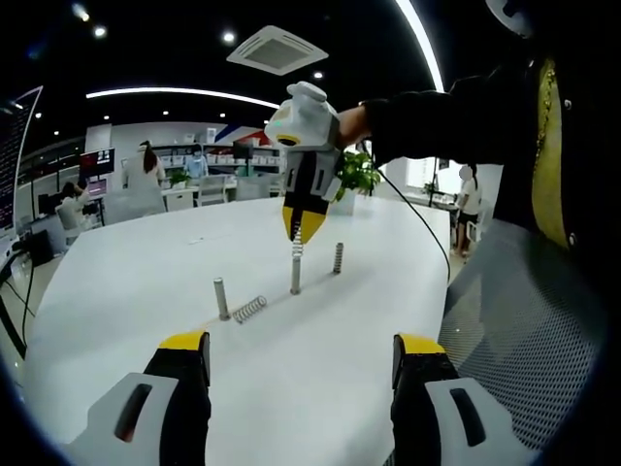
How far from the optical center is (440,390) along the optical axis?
0.047 m

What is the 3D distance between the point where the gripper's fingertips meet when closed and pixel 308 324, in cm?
14.0

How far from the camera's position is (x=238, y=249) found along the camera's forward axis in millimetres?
486

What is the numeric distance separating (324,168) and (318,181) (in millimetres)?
18

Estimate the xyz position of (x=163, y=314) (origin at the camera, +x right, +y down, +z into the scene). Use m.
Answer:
(-0.202, 0.104, 0.227)

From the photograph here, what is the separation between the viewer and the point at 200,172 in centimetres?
399.4

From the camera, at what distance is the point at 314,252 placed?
1.597ft

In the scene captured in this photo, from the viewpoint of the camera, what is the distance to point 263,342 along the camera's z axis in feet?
0.697

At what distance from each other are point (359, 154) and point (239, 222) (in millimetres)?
595

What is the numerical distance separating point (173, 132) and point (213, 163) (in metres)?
1.565

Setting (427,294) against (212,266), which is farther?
(212,266)

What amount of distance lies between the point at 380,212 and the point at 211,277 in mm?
1011

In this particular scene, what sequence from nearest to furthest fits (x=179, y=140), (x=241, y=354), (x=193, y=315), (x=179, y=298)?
(x=241, y=354)
(x=193, y=315)
(x=179, y=298)
(x=179, y=140)

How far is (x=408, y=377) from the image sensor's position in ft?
0.206

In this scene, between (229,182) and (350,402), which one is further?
(229,182)

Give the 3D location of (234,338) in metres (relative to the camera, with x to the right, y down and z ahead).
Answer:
(-0.084, 0.114, 0.212)

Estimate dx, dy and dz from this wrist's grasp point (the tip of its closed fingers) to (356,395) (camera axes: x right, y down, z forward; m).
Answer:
(0.044, 0.084, 0.031)

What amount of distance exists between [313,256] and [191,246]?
0.322m

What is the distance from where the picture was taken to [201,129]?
15.217 feet

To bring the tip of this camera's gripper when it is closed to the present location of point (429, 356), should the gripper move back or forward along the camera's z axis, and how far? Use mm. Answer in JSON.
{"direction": "back", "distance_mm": 43}

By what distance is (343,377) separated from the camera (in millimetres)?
169

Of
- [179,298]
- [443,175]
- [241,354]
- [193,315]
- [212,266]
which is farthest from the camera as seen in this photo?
[443,175]

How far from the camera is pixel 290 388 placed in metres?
0.154

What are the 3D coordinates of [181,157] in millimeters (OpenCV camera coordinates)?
(-3206, -2158, 4310)

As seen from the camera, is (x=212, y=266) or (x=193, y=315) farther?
(x=212, y=266)

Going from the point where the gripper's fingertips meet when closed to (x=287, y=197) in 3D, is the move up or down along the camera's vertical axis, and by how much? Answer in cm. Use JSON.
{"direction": "up", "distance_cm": 12.0}

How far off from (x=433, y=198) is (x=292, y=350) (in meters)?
3.211
